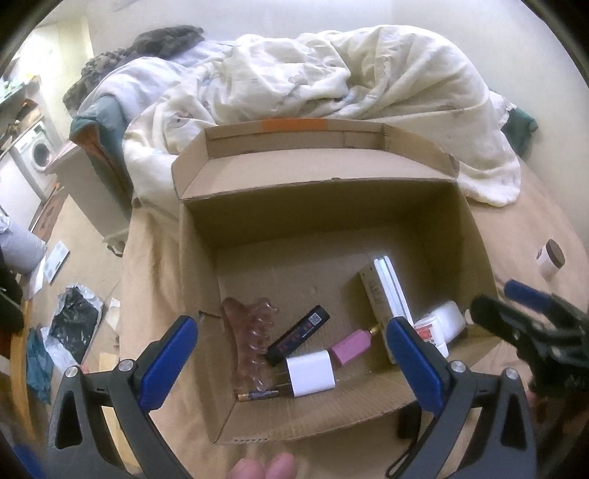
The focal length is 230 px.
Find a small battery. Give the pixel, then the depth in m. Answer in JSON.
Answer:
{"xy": [258, 396], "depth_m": 0.198}

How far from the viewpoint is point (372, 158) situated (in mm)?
258

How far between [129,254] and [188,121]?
233 millimetres

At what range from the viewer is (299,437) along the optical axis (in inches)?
4.36

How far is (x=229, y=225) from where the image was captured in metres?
0.210

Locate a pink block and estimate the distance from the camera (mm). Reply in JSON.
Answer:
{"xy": [350, 346], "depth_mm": 220}

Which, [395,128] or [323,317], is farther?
[395,128]

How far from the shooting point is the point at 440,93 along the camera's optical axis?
305mm

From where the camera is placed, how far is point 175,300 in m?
0.261

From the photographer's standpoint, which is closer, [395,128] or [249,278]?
[249,278]

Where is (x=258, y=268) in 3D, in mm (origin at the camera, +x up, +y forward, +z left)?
(-20, 255, 38)

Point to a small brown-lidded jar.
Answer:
[550, 260]

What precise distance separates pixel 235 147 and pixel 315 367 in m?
0.305

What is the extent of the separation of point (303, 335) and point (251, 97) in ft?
1.093

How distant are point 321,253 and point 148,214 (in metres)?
0.310

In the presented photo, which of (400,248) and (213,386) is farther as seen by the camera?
(400,248)

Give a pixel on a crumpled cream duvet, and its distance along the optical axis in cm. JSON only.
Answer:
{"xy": [331, 81], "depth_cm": 32.3}

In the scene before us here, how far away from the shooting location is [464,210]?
0.196 metres

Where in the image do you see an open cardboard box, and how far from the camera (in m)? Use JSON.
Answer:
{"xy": [368, 206], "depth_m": 0.230}

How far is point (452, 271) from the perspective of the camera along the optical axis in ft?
0.749

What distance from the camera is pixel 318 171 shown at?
199mm

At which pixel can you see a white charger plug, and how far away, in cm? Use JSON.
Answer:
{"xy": [311, 372], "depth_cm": 19.5}

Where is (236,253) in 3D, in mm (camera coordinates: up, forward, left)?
(-4, 258, 65)
